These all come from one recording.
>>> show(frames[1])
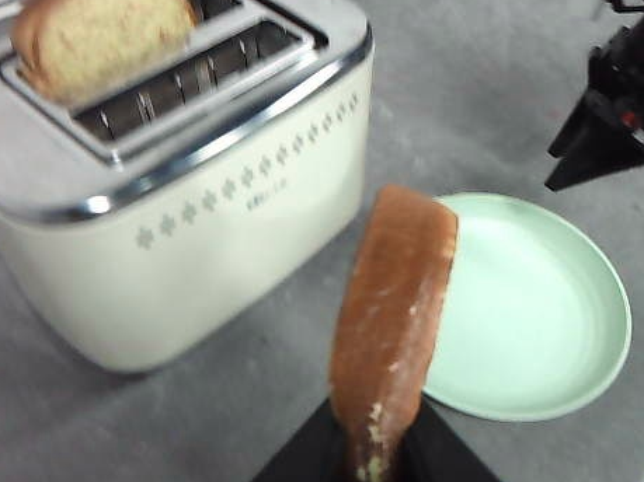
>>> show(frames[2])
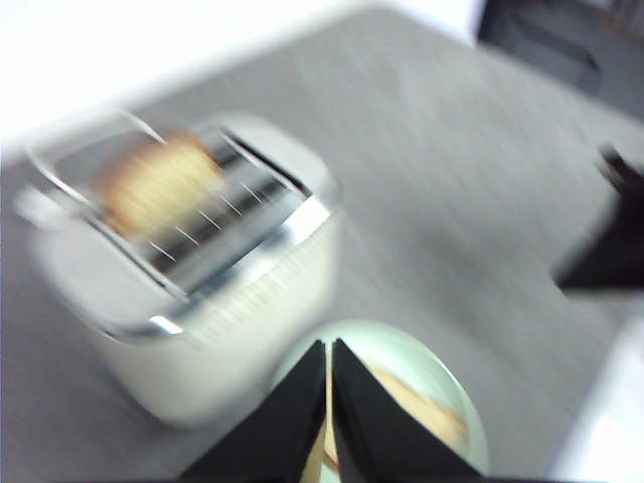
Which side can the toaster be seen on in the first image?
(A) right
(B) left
B
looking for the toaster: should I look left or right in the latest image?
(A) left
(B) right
A
